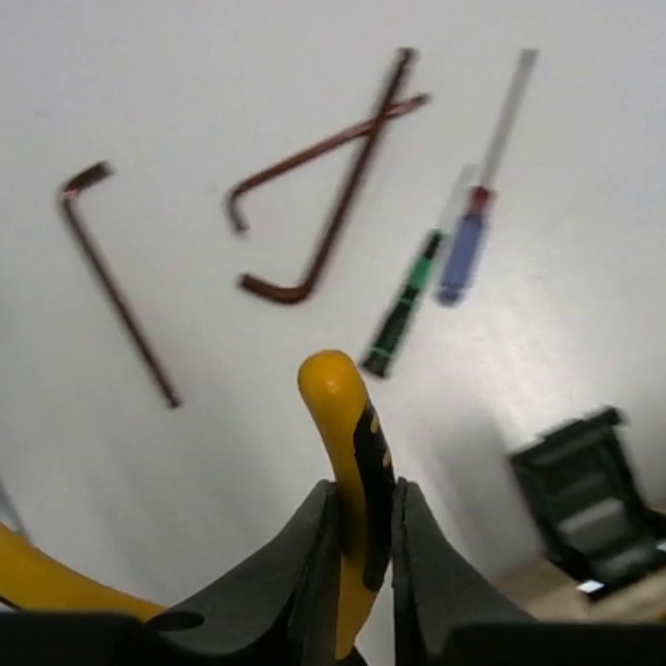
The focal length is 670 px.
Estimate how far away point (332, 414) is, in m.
0.122
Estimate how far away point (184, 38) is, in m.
0.429
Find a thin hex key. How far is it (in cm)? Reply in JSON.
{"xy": [404, 107], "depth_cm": 42.5}
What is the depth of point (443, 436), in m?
0.425
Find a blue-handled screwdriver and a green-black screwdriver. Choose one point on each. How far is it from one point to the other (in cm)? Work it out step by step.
Blue-handled screwdriver: at (479, 198), depth ≈ 41.6 cm
Green-black screwdriver: at (376, 361), depth ≈ 41.2 cm
Offset in the image plane ≈ 12.0 cm
Depth offset = 41.6 - 41.2 = 0.4 cm
Straight-line distance = √(offset in the image plane² + depth offset²) = √(12.0² + 0.4²) = 12.0 cm
